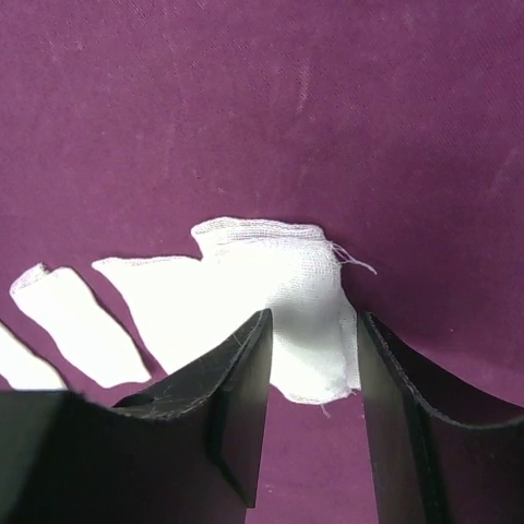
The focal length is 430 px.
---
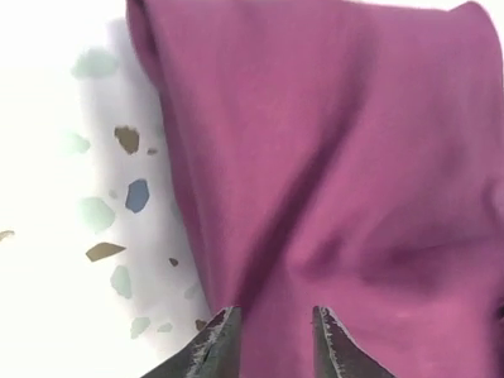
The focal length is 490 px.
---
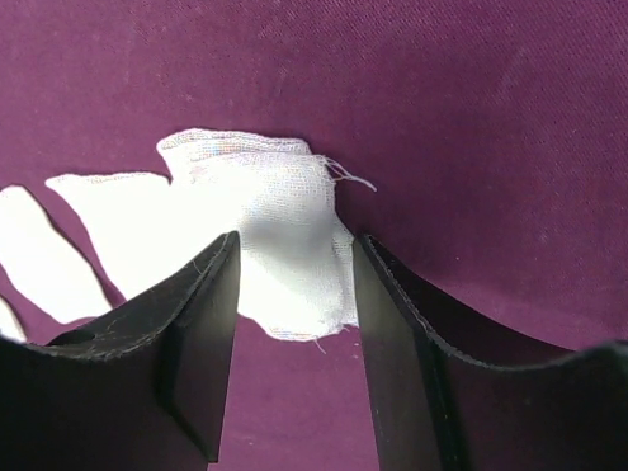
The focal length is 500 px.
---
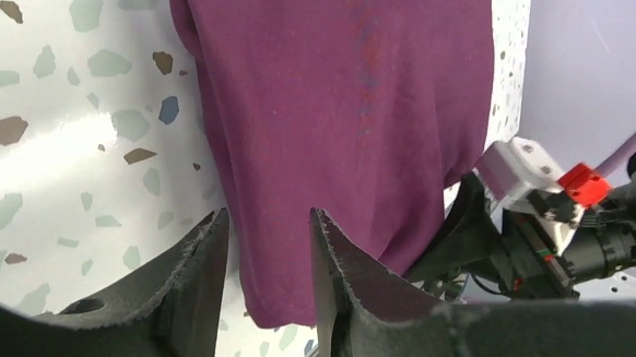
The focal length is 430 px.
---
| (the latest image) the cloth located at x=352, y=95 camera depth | 244 mm |
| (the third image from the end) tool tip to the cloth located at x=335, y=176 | 97 mm |
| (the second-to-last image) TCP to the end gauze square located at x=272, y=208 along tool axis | 8 mm |
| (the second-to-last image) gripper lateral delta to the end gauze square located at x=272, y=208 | Left 7 mm |
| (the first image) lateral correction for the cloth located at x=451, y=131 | Right 34 mm |
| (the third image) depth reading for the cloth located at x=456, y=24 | 105 mm |
